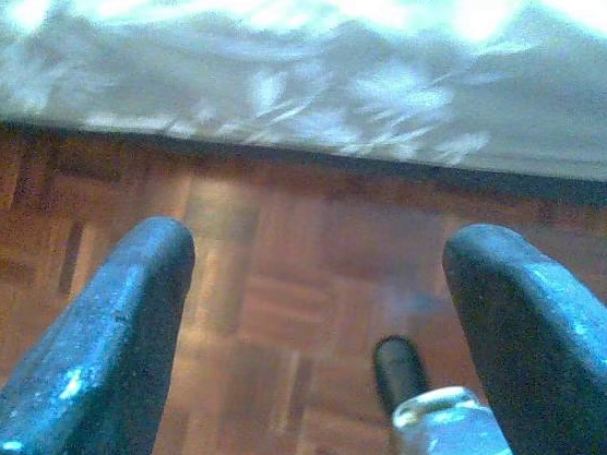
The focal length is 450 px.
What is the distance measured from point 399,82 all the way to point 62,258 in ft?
2.244

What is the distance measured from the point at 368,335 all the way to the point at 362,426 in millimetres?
135

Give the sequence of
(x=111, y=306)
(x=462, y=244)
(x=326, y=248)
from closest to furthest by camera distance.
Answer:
(x=111, y=306) → (x=462, y=244) → (x=326, y=248)

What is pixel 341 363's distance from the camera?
2.184 ft

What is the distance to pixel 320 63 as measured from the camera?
1.039 feet

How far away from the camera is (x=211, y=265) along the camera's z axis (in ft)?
2.301

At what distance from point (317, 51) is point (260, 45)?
0.042 m

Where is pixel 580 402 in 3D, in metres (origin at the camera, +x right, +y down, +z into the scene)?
(0.038, 0.024, 0.061)

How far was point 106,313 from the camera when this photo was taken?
0.204 feet

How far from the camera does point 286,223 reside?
2.236 feet

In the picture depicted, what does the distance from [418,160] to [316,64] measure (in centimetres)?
16.5

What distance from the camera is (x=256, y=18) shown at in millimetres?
293

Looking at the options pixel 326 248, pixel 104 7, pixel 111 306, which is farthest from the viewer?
pixel 326 248

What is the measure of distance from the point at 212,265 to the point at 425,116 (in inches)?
17.69

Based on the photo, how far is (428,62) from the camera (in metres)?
0.293

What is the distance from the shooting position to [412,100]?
13.41 inches

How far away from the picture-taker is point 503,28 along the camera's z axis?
261 mm

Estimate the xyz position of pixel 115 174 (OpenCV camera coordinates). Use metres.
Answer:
(-0.324, -0.092, 0.739)

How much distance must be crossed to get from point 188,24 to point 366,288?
1.533 ft

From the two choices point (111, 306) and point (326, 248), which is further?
point (326, 248)

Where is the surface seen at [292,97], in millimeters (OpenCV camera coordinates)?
(-10, -110, 370)

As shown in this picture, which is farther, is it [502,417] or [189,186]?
[189,186]
